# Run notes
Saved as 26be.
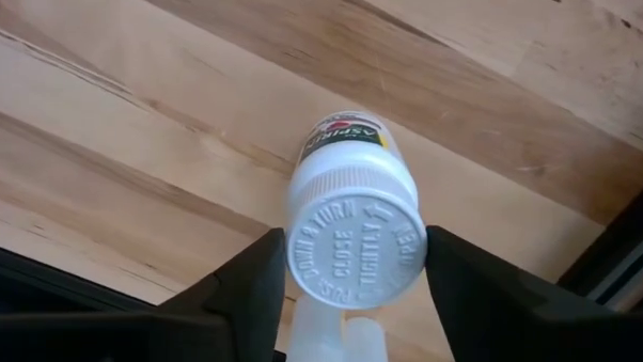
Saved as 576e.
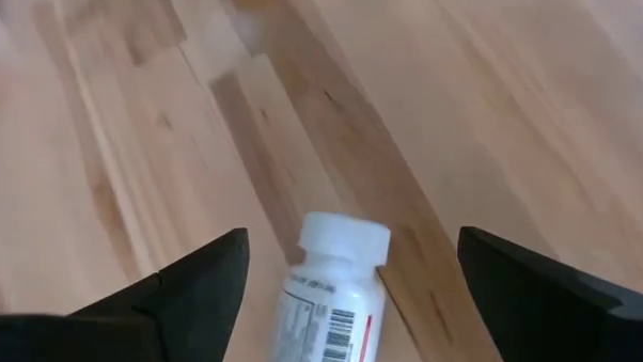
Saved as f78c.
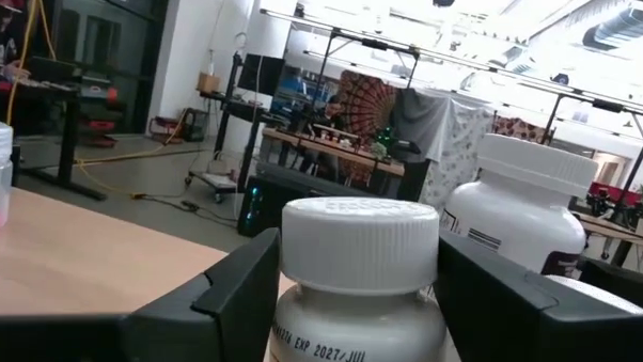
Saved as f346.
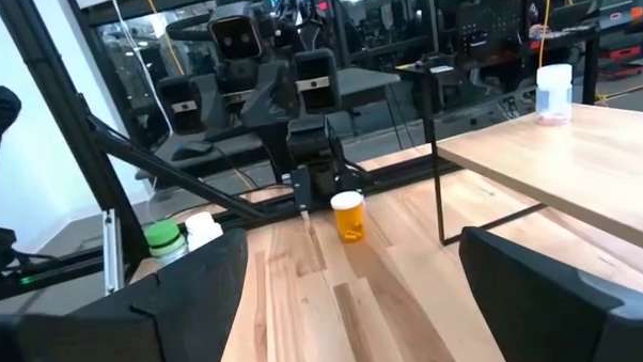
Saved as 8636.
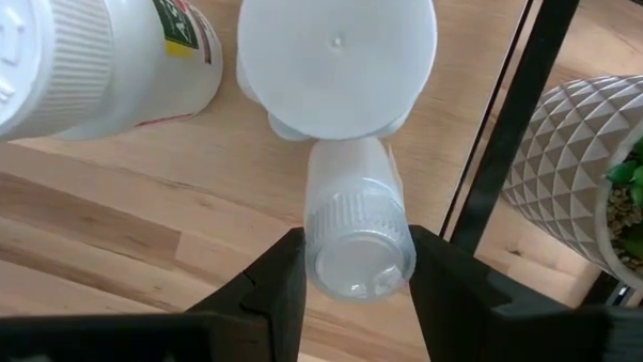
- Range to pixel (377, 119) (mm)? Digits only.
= 73
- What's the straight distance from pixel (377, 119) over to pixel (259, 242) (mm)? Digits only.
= 269
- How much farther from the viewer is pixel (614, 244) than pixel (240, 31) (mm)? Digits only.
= 136
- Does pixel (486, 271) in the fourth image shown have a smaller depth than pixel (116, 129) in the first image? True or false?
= true
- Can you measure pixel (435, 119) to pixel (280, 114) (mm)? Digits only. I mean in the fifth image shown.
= 251
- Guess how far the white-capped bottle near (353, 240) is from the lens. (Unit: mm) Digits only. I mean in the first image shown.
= 100
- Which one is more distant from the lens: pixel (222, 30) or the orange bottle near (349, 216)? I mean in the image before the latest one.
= orange bottle near (349, 216)
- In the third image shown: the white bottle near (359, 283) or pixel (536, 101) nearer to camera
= white bottle near (359, 283)
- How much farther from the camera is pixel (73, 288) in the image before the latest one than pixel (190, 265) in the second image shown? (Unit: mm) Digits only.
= 503
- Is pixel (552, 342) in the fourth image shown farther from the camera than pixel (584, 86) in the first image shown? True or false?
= false
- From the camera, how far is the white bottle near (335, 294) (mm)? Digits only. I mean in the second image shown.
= 142
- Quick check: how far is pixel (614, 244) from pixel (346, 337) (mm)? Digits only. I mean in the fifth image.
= 243
